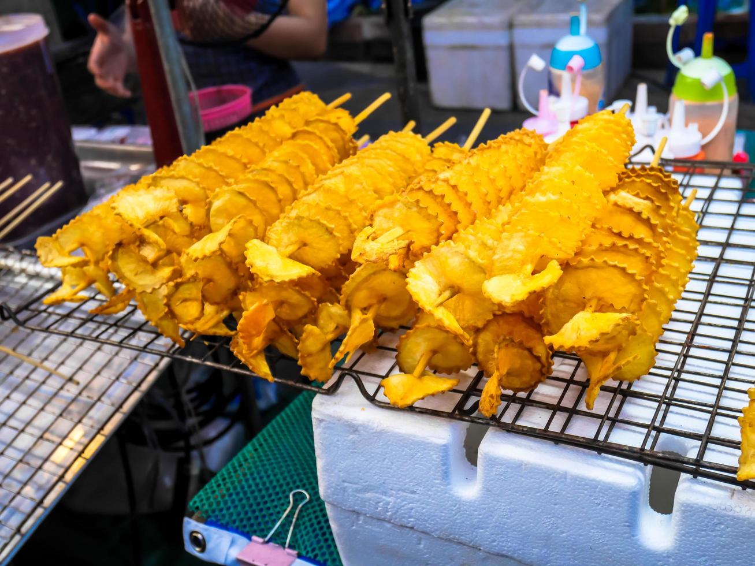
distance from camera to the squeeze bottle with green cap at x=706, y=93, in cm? About 106.4 centimetres
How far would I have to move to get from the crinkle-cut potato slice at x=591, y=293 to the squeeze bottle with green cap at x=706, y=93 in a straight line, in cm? About 46.7 centimetres
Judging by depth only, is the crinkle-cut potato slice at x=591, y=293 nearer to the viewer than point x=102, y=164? Yes
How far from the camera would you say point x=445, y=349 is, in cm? About 70.3 centimetres
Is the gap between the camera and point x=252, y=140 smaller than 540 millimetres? No
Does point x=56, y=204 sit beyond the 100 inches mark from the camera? No
